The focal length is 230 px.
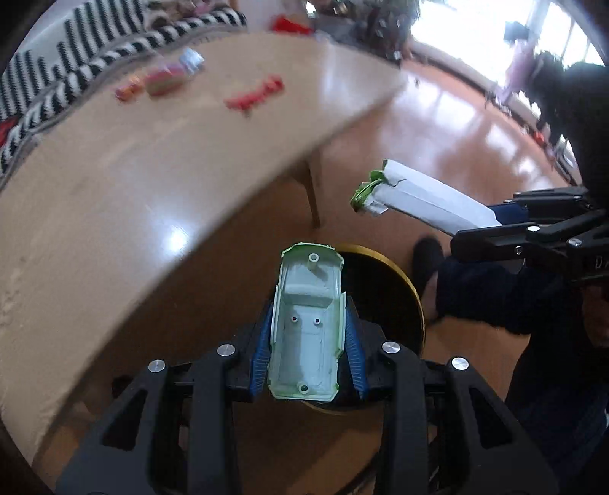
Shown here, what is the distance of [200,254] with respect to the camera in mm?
141

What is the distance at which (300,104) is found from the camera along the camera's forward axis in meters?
0.226

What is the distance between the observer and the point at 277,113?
21.3cm

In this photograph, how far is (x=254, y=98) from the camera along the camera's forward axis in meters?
0.222

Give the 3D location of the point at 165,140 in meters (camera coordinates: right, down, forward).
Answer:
(-0.139, -0.106, 0.185)

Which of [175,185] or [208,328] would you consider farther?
[208,328]

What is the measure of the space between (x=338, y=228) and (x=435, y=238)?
0.992 feet

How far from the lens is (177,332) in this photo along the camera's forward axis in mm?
497

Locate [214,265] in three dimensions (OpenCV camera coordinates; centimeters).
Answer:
(-24.2, 5.0, 59.2)

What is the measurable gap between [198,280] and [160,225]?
1.553ft

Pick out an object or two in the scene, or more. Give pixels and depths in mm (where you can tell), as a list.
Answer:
- pink-and-green toy (164, 80): 213 mm
- wooden table (114, 183): 157 mm
- silvery packet (191, 61): 266 mm
- red wrapper (255, 97): 224 mm
- pale green plastic toy-car shell (306, 324): 104 mm
- small orange toy (129, 88)

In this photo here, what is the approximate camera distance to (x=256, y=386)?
0.216 ft

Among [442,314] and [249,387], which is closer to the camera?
[249,387]

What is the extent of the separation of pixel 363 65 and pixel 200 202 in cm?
40.0

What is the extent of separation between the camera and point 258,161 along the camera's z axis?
176mm

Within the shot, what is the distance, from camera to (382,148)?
0.890 m

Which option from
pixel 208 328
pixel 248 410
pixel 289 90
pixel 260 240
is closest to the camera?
pixel 289 90

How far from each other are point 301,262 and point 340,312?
31 mm
